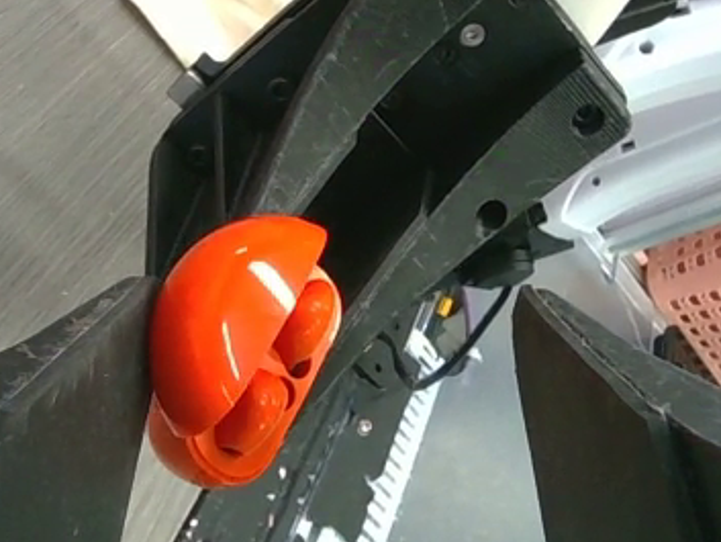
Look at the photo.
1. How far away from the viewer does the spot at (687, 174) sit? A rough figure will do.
18 inches
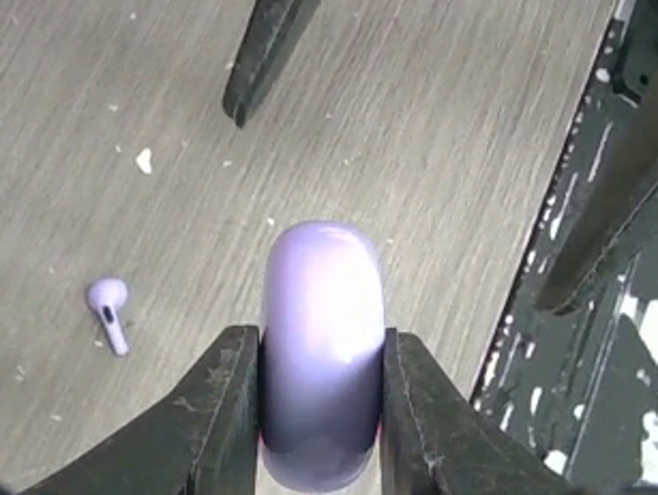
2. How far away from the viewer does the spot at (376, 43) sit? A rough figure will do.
17 inches
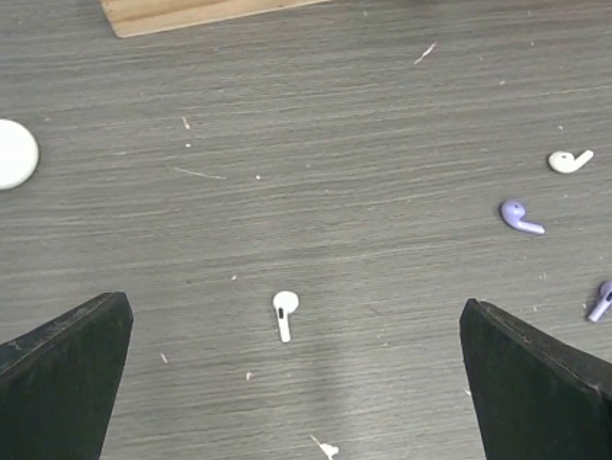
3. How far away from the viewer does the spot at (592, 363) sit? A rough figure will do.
4 inches
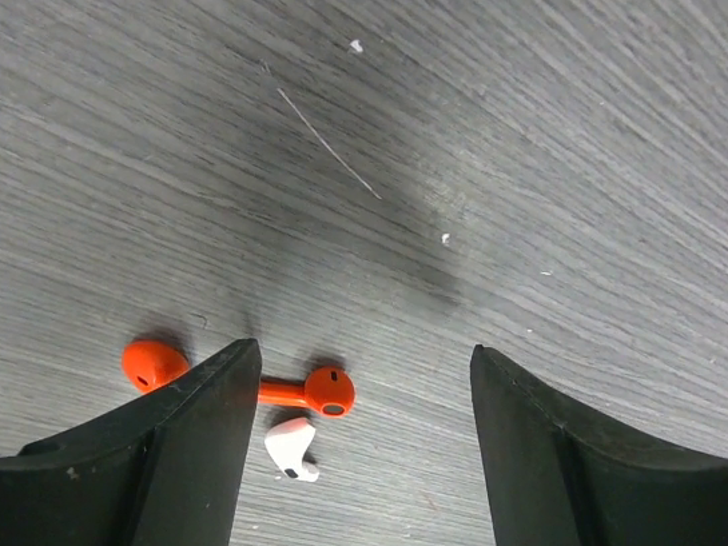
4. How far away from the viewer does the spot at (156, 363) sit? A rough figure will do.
6 inches
